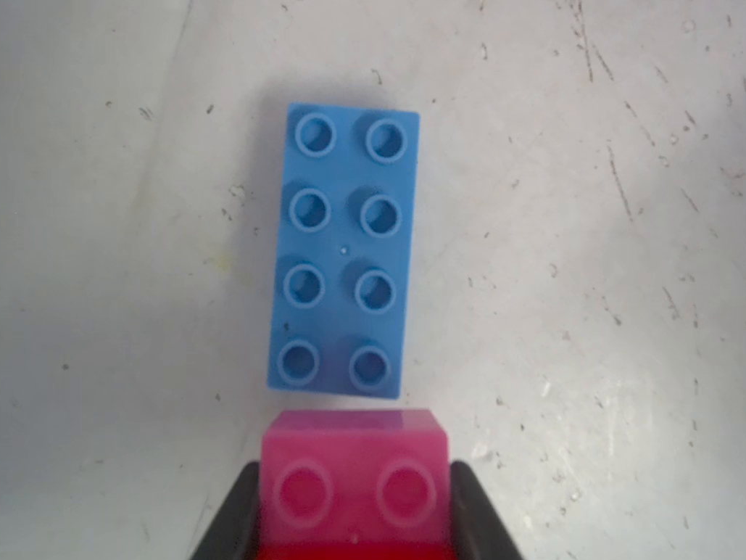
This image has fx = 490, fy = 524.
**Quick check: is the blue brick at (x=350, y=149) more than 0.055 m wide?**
no

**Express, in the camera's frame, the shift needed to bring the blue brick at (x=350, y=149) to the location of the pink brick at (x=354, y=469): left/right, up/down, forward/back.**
0.001 m right, then 0.055 m down, then 0.029 m back

